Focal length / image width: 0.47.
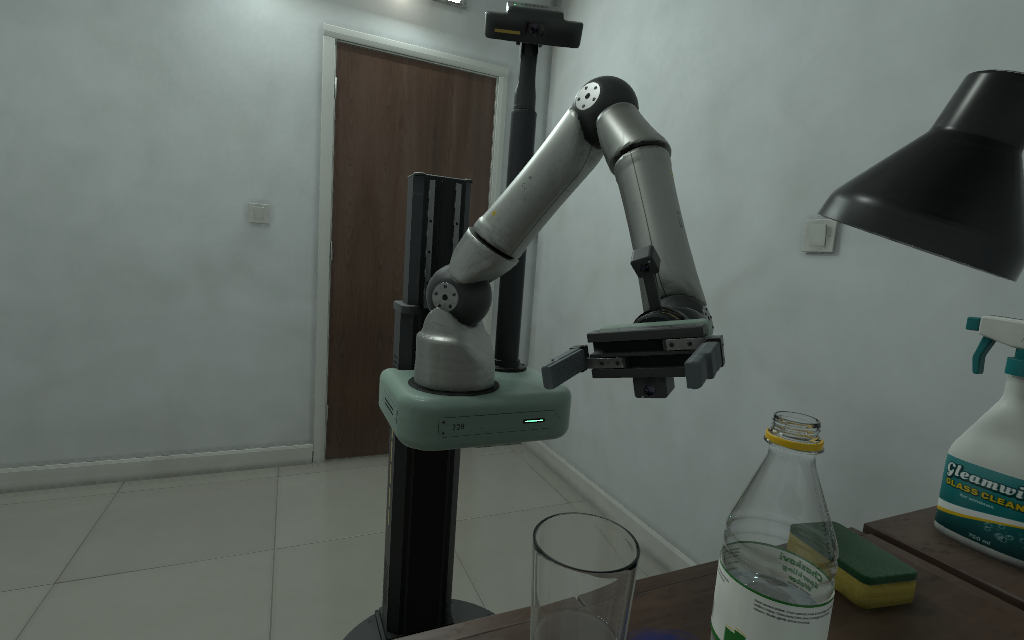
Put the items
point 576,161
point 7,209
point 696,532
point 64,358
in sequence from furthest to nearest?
point 64,358 → point 7,209 → point 696,532 → point 576,161

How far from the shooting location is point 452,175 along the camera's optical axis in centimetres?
255.5

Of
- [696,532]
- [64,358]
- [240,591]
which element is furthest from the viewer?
[64,358]

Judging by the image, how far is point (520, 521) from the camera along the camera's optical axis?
6.770 ft

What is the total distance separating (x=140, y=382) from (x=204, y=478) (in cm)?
50.2

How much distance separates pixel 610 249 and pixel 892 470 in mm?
1290

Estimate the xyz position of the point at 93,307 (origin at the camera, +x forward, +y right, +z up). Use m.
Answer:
(2.034, -1.709, 0.051)

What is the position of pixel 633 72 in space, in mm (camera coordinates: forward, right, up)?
(2038, 497, 1013)

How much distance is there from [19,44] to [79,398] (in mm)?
1359

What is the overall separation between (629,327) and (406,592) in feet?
2.85

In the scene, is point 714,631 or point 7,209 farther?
point 7,209

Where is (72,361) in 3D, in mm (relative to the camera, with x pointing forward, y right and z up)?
(2031, -1793, -169)

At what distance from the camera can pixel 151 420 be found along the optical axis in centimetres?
217.2

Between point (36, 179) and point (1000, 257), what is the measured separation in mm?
2708

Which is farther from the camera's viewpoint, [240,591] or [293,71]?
[293,71]

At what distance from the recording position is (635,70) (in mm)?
2026

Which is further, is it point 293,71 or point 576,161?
point 293,71

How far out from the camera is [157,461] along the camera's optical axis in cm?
219.1

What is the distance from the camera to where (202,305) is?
7.178ft

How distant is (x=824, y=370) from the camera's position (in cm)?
129.4

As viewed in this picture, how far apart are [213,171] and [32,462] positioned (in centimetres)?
139.3

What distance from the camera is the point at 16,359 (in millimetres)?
1959

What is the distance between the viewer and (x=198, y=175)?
2115 mm
